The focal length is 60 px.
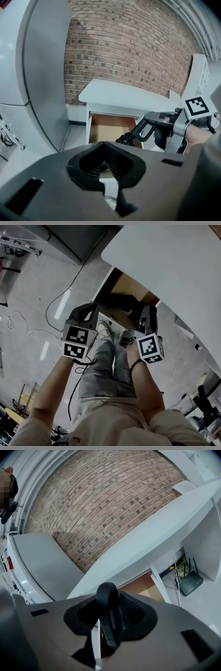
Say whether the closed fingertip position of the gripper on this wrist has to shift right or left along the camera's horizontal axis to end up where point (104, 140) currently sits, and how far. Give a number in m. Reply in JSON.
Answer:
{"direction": "left", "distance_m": 0.026}

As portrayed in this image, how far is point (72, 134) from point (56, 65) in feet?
2.887

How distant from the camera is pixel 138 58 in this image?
0.653 meters

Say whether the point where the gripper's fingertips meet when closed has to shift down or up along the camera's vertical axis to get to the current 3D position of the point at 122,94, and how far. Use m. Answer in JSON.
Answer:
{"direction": "up", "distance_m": 0.142}

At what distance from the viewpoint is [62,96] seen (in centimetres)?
61.4

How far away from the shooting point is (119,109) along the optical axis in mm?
325

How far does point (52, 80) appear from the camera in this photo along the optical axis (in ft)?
1.263

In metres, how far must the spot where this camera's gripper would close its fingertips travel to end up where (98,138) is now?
0.301

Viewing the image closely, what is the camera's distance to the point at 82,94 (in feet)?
0.762

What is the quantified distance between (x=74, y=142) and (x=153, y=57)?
1563 mm

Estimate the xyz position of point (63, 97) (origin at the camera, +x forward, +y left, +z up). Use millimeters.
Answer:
(644, 554, 157)

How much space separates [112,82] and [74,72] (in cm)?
46.8

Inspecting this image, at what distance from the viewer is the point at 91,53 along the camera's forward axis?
54.6 centimetres

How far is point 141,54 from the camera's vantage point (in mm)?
629

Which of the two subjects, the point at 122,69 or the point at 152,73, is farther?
the point at 152,73

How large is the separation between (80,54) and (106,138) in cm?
84.4

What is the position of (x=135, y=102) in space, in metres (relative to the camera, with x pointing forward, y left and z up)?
(0.299, -0.120, 0.037)

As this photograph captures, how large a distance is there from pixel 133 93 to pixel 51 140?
2.606 ft

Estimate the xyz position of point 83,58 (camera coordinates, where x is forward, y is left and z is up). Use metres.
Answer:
(0.558, 0.277, 0.571)

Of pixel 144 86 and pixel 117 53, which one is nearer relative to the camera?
pixel 117 53

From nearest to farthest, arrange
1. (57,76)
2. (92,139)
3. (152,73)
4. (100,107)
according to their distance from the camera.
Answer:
(100,107)
(92,139)
(57,76)
(152,73)

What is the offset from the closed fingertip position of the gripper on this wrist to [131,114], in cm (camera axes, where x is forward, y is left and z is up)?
(24.5, -12.4, 3.0)

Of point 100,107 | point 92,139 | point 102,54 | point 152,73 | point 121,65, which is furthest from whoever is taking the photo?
point 152,73

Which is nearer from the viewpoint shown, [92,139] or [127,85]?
[92,139]

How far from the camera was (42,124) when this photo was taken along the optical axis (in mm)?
308

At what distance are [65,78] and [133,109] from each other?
2.686 ft

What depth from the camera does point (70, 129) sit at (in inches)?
34.58
